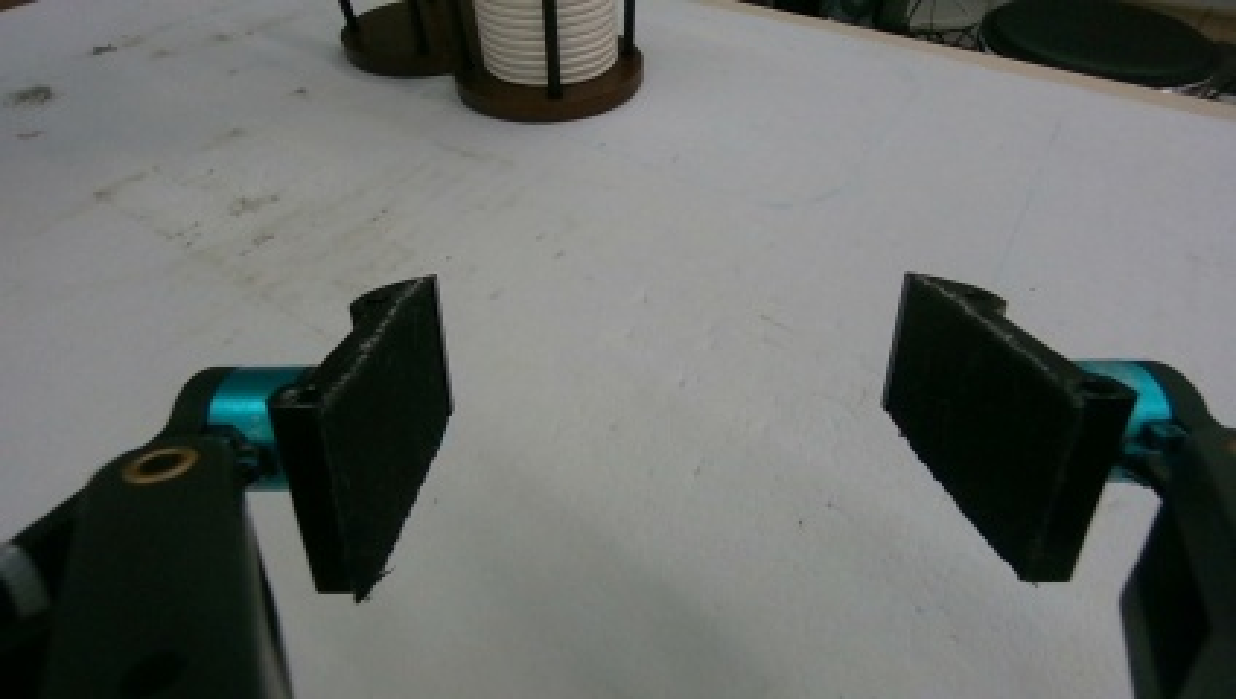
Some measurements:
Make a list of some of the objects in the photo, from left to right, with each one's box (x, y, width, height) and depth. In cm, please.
brown wooden cup holder: [338, 0, 306, 122], 39.2 cm
dark green round stool: [979, 0, 240, 93], 90.6 cm

